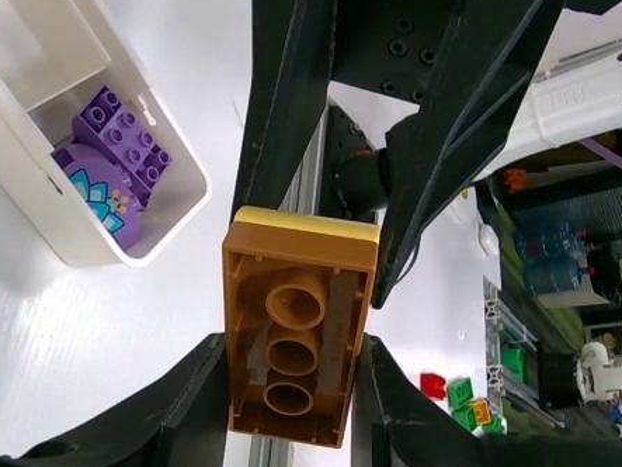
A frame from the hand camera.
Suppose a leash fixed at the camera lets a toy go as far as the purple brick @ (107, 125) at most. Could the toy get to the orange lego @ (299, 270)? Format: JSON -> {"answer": "yes"}
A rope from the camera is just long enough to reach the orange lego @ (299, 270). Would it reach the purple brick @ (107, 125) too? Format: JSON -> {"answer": "no"}
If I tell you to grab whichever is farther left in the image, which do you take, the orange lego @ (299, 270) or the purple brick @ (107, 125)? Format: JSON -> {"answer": "the purple brick"}
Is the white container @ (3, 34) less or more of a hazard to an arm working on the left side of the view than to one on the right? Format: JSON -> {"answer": "more"}
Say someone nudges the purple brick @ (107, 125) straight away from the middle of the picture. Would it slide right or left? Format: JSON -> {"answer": "left"}
